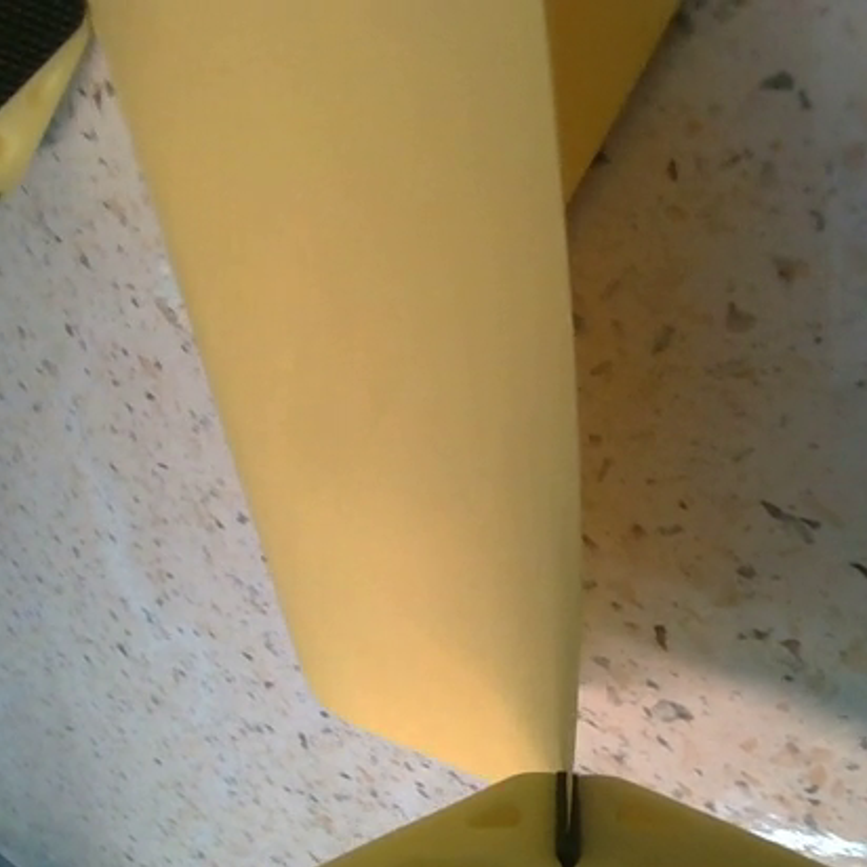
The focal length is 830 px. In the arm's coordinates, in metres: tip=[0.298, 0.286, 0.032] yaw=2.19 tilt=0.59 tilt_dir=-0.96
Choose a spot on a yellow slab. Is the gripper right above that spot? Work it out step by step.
Yellow slab: pixel (352, 158)
Spot straight below the gripper: (672, 701)
Offset right in the image ≈ -0.042 m
Offset up in the image ≈ 0.068 m
Image right, in the arm's axes = (cos(yaw), sin(yaw)) = (cos(2.19), sin(2.19)) = (-0.580, 0.814)
Image up, in the arm's axes = (-sin(yaw), cos(yaw)) = (-0.814, -0.580)
Move = offset right · image right + offset up · image up = -0.042 · (-0.580, 0.814) + 0.068 · (-0.814, -0.580) = (-0.031, -0.074) m
Target = tip + move = (0.298, 0.286) + (-0.031, -0.074) = (0.267, 0.212) m
Distance to move = √((-0.031)² + (-0.074)²) = 0.080 m
Lined up (within 0.02 m)? 0.080 ≥ 0.02, so no
